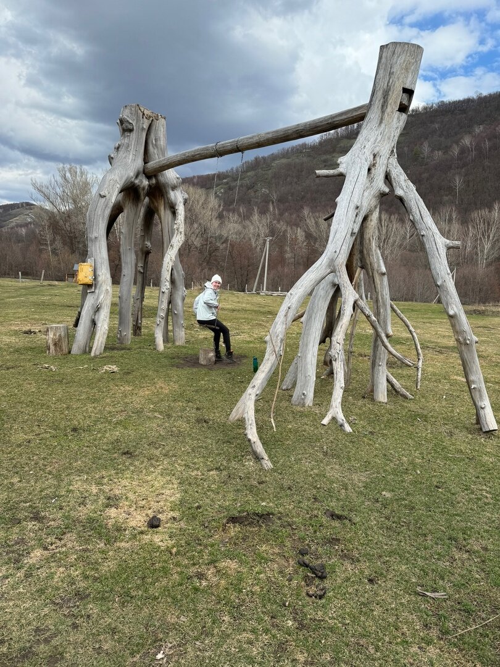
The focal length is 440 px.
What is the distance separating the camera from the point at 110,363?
729 centimetres

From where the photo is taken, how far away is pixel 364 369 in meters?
8.02

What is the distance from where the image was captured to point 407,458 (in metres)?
4.18

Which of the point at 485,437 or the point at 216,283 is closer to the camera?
the point at 485,437

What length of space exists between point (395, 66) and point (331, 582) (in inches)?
208

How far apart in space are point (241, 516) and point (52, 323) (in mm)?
10147

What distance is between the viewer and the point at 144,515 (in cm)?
303

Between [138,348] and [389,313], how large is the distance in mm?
4914

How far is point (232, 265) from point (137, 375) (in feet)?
143

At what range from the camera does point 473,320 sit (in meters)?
20.8

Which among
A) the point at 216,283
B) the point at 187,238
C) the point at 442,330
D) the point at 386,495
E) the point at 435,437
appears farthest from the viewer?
the point at 187,238

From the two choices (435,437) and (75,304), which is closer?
(435,437)

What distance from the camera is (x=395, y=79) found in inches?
199

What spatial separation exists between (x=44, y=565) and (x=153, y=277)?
44650mm

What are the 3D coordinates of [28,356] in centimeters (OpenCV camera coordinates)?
(-379, 40, 756)

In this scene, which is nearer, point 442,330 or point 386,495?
point 386,495

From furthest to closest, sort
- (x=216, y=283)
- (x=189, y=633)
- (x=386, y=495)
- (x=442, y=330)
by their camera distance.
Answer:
(x=442, y=330) > (x=216, y=283) > (x=386, y=495) > (x=189, y=633)

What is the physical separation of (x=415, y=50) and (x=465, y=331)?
3.24 m

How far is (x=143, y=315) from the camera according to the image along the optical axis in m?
14.0

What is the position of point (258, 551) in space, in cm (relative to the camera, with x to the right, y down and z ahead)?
(5, 133, 269)

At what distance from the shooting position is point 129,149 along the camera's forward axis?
8.34m

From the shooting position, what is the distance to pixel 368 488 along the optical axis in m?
3.57

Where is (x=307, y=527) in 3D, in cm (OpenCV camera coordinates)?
(39, 130, 297)
